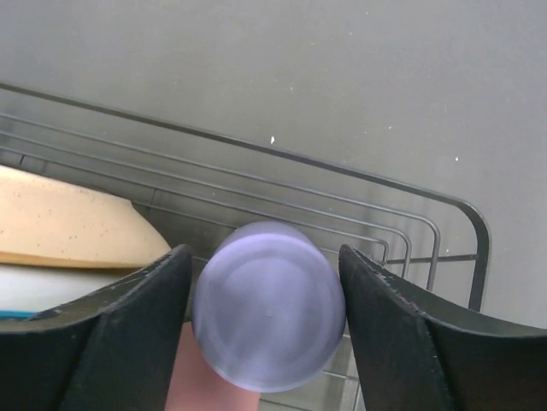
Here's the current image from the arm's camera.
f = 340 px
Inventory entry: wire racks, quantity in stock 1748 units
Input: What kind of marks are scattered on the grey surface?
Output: Small pale specks
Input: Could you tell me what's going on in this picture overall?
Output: Two dark gripper fingers are on either side of a round lavender object above a wire rack or basket. A tan item, something white and something pink are also in view beside or beneath it. The rack sits on a plain grey surface.
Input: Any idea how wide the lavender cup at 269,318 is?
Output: 5.9 cm wide.
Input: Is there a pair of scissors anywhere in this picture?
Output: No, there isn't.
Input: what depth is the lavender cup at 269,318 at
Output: I'd say 12.5 cm.
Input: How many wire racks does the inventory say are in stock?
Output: The inventory lists 1748 units in stock.
